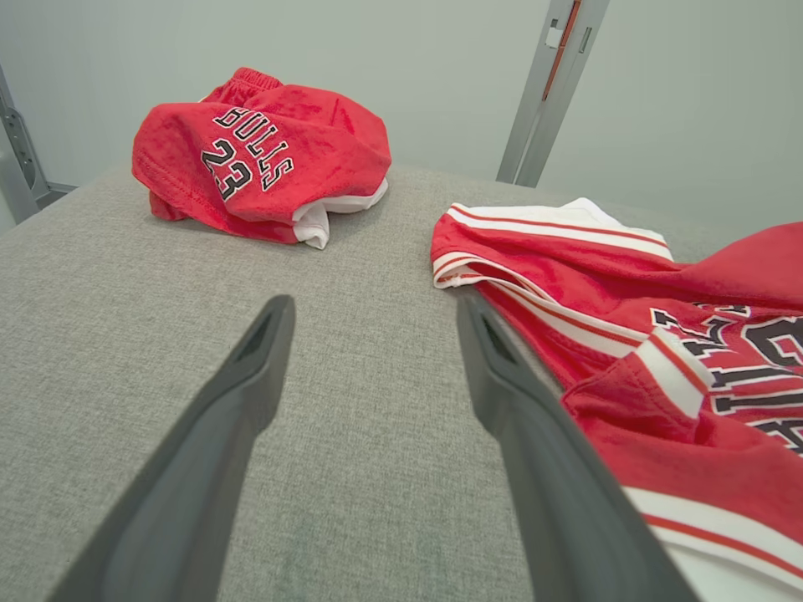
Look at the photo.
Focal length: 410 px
The true width of the shorts at x=263, y=158 is 12.2 cm.
distance from the jersey at x=749, y=275 to the shorts at x=263, y=158 is roughly 32.3 cm
The estimate for the length of the shorts at x=263, y=158 is 17.7 cm.
The distance between the lens and the shorts at x=263, y=158 is 27.3 cm.
The range from the camera to the jersey at x=749, y=275 is 25.0 cm.
